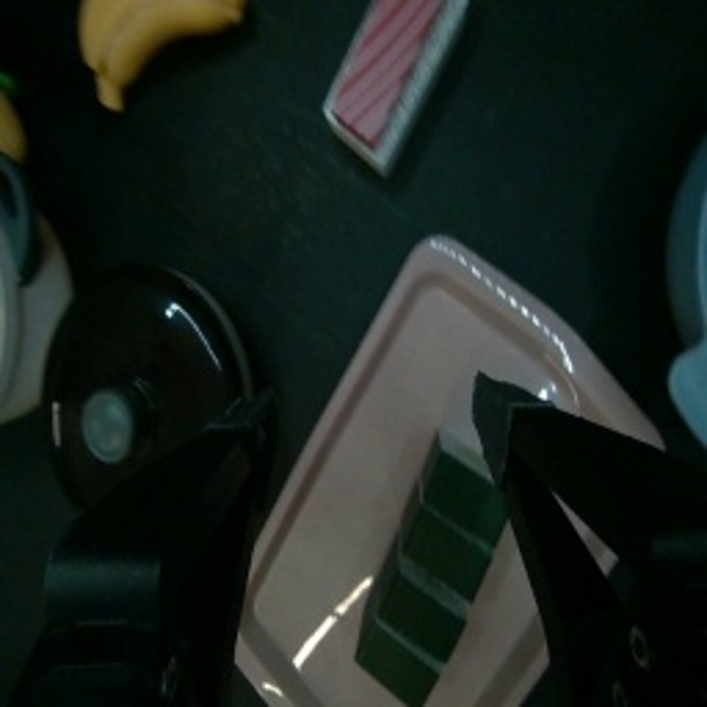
Please determine how far apart the black round lid @ (125, 374) and point (462, 385) are. Don't use digits.
Answer:
seventeen centimetres
Please determine how far apart point (133, 528) and point (631, 550) are. Don't use digits.
Answer:
nine centimetres
Please determine how far apart point (302, 562) and point (556, 468) are. Don't use digits.
Answer:
seventeen centimetres
Please determine how far apart point (48, 178) and point (440, 45) are. Don't use digits.
Answer:
twenty-two centimetres
Measured from the camera, is point (48, 178) farther than the black round lid @ (125, 374)?
Answer:
yes
